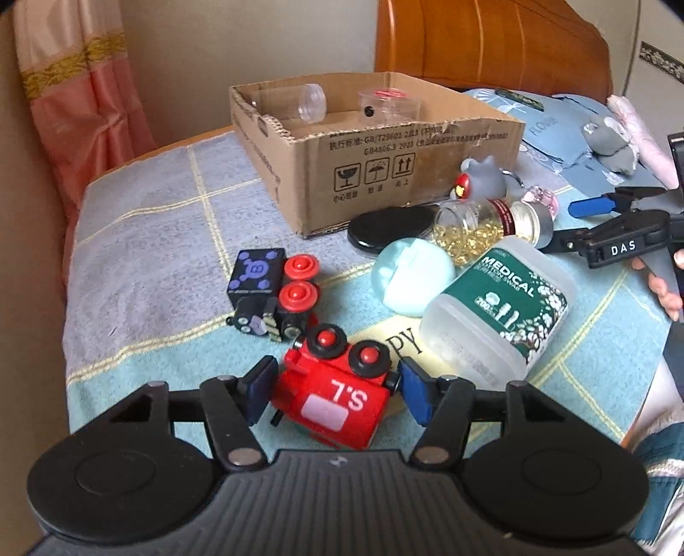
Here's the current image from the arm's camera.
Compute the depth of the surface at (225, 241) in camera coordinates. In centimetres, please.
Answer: 23.0 centimetres
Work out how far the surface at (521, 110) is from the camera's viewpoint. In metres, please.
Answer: 0.684 metres
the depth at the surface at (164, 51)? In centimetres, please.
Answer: 58.7 centimetres
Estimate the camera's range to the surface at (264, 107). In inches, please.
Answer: 14.1 inches
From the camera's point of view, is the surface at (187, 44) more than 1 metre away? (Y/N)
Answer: N
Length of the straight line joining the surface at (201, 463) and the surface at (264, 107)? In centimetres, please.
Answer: 41.2 centimetres
